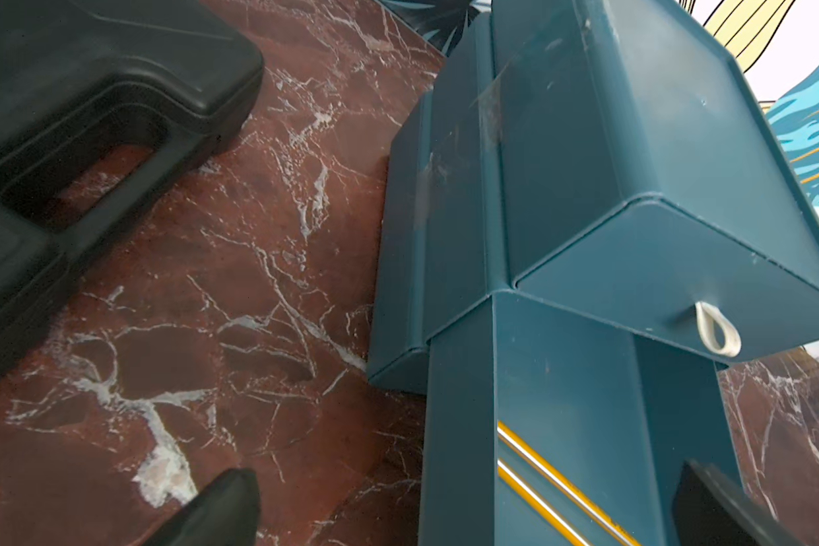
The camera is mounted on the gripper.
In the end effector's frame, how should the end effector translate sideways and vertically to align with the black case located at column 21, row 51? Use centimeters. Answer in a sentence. The alignment correction needed for the black case located at column 21, row 51 in the tool frame is 20.5 cm to the left and 6.6 cm up.
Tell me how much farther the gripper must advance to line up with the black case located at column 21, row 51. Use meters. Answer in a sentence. The approach-axis offset between the TCP and the black case located at column 21, row 51 is 0.154 m.
